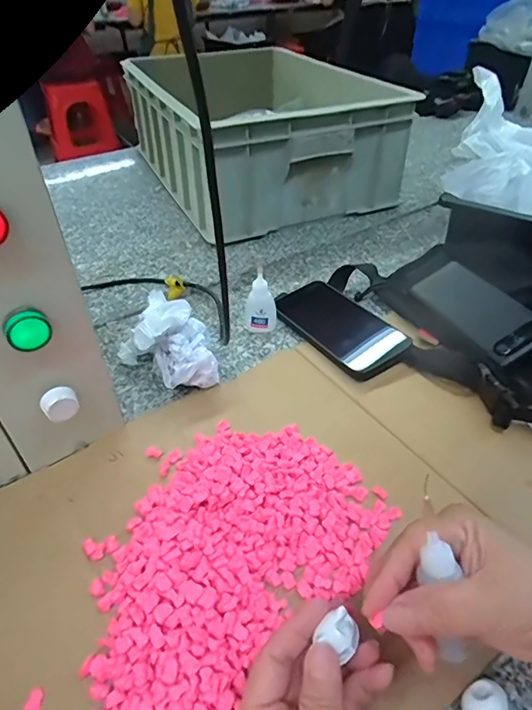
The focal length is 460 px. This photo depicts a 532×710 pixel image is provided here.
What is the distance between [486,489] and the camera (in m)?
0.375

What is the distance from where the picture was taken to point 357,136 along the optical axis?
65.8 centimetres

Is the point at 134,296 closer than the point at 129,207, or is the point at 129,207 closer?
the point at 134,296

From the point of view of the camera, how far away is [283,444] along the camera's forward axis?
15.39 inches

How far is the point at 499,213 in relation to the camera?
1.813 ft

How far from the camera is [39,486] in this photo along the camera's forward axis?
0.381 metres

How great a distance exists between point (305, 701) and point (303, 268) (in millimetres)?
512

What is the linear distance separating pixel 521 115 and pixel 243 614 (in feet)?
4.563

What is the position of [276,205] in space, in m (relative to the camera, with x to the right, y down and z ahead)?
(0.016, -0.224, 0.688)

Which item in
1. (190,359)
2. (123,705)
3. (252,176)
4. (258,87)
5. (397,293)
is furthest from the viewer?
(258,87)

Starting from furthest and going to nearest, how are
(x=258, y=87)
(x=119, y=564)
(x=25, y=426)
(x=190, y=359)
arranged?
1. (x=258, y=87)
2. (x=190, y=359)
3. (x=25, y=426)
4. (x=119, y=564)

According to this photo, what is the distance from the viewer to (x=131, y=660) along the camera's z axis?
27.3 centimetres

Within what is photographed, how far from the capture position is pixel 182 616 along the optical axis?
0.282 m

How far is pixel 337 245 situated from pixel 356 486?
1.399 feet

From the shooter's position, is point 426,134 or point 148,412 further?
point 426,134

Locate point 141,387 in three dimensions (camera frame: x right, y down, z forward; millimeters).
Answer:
(-127, 34, 470)

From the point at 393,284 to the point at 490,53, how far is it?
1284 millimetres

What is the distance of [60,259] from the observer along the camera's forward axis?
306 millimetres

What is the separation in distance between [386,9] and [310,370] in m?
2.262

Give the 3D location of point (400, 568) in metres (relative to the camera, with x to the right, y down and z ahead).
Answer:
(0.070, 0.111, 0.239)

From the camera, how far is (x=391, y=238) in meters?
0.705

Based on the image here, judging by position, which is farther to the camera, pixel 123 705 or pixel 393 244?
pixel 393 244

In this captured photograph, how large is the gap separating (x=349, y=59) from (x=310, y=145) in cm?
227.5
